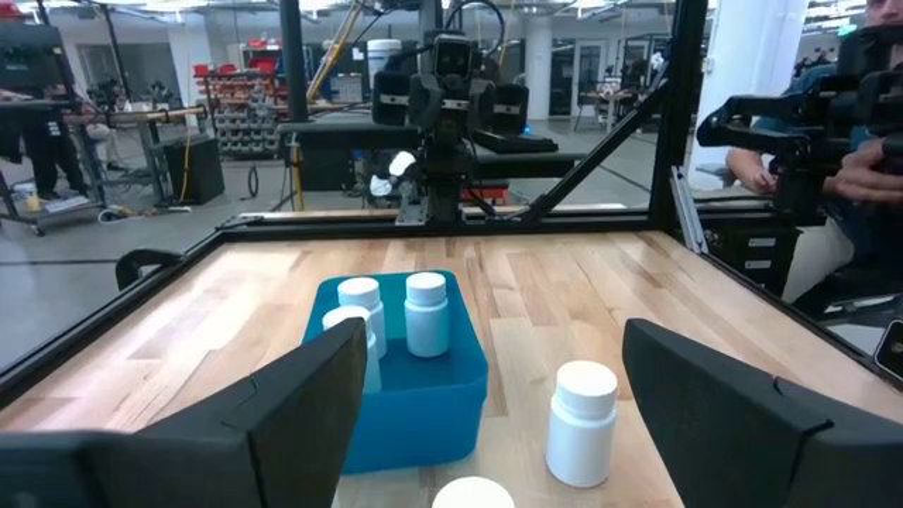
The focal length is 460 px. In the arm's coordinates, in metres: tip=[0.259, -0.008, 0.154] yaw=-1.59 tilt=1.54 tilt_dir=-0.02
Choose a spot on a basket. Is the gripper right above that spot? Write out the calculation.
Basket: pixel (409, 402)
Going straight down, the gripper lands: below the picture
Gap right in the picture ~ -0.040 m
Gap up in the picture ~ 0.138 m
Picture right, in the arm's axes = (cos(yaw), sin(yaw)) = (cos(-1.59), sin(-1.59)) = (-0.019, -1.000)
Picture up, in the arm's axes = (-sin(yaw), cos(yaw)) = (1.000, -0.019)
Move = gap right * picture right + gap up * picture up = -0.040 * (-0.019, -1.000) + 0.138 * (1.000, -0.019) = (0.139, 0.037) m
Goal = tip + move = (0.259, -0.008) + (0.139, 0.037) = (0.398, 0.029) m
Length of the move = sqrt(0.139**2 + 0.037**2) = 0.144 m
Lined up (within 0.02 m)? 0.144 >= 0.02, so no
